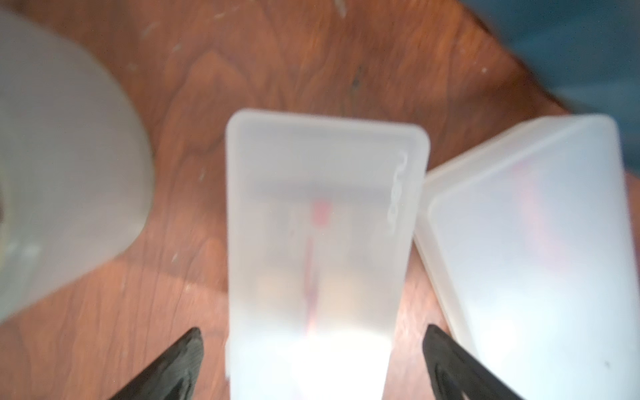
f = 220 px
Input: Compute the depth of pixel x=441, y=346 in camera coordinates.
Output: 8.1 cm.
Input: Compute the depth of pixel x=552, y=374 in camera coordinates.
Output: 11.7 cm.
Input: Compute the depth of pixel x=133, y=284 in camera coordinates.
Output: 11.4 cm.
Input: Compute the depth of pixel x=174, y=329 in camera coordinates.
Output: 12.0 cm.
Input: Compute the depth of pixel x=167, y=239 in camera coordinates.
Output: 10.8 cm.
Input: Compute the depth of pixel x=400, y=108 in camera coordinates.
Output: 9.5 cm.
